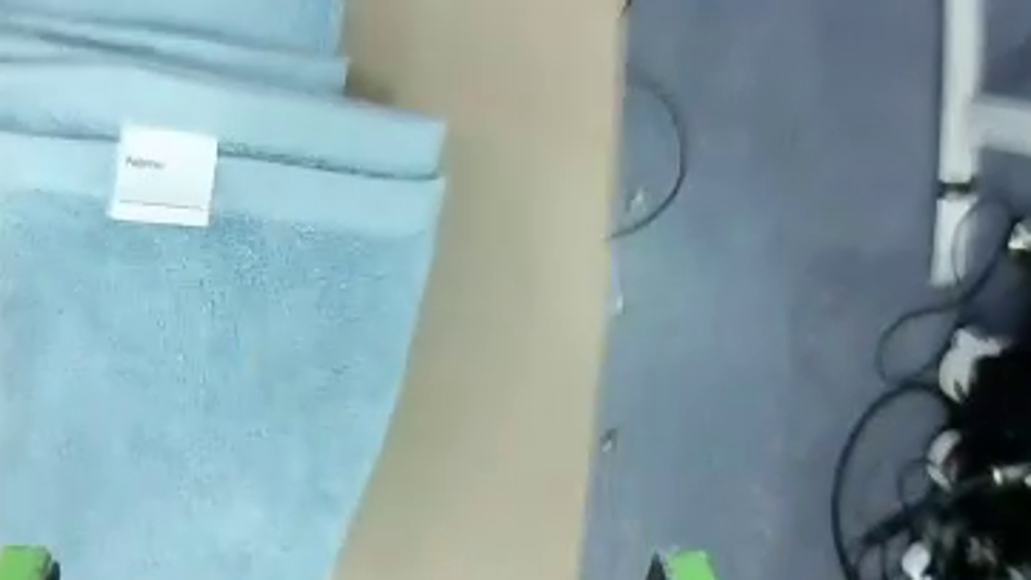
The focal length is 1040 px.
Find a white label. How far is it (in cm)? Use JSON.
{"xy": [161, 175], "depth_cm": 34.3}
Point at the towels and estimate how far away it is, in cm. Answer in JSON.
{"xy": [132, 275], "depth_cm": 34.8}
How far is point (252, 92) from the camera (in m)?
0.34
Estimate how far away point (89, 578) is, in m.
0.36
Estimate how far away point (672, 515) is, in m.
1.44
